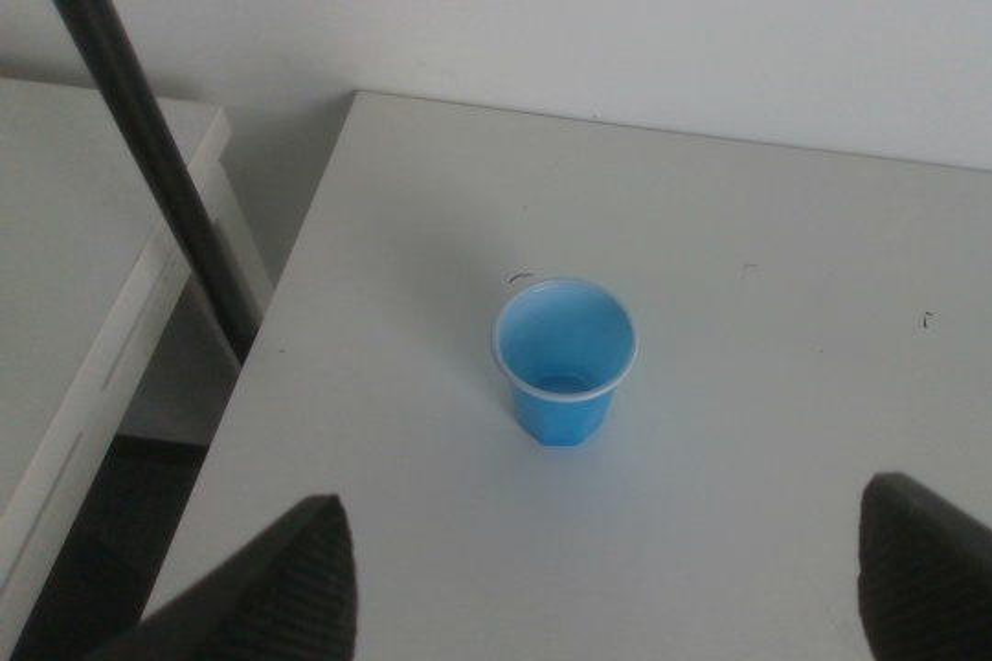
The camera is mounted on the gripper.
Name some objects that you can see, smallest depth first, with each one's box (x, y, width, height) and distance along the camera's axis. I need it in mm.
1. black metal pole: [55, 0, 202, 362]; 324 mm
2. blue plastic cup: [492, 279, 145, 167]; 460 mm

